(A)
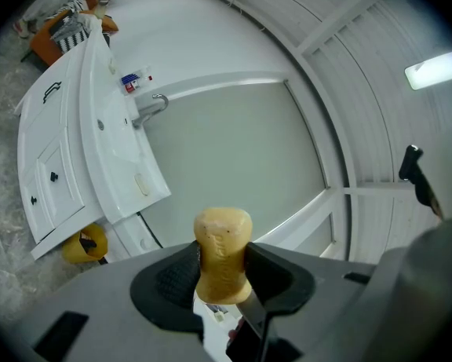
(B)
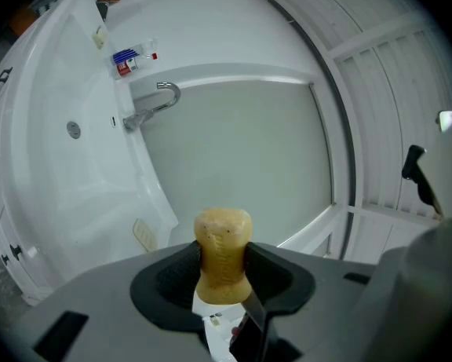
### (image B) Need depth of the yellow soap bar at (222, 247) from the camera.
3.3 inches

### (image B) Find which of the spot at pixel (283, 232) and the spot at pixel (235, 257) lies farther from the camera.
the spot at pixel (283, 232)

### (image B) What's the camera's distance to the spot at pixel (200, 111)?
27.1 inches

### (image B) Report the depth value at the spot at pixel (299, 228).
45.9 inches

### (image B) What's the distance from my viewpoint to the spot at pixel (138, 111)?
21.9 inches

